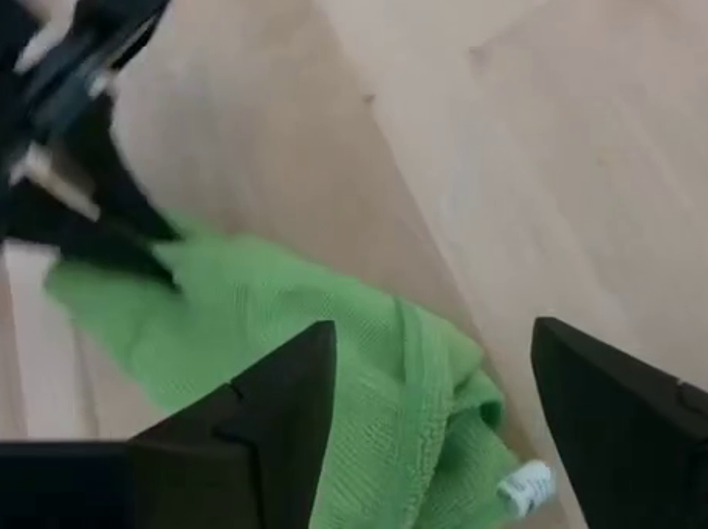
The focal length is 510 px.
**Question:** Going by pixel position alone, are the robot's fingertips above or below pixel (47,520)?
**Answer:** The robot's fingertips appear above pixel (47,520) in the picture.

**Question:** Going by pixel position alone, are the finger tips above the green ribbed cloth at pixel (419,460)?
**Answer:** Yes.

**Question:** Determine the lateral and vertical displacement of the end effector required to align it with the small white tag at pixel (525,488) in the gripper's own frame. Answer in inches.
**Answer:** It's 1.4 inches right and 2.8 inches down.

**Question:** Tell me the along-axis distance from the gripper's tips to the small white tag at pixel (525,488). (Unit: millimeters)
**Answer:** Roughly 30 millimeters ahead of the tips.

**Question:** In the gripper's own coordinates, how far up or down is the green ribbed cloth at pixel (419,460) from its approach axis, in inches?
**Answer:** The gripper should go 2.6 inches down.

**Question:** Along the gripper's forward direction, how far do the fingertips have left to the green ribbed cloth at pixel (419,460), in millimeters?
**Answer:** Estimated 35 millimeters.

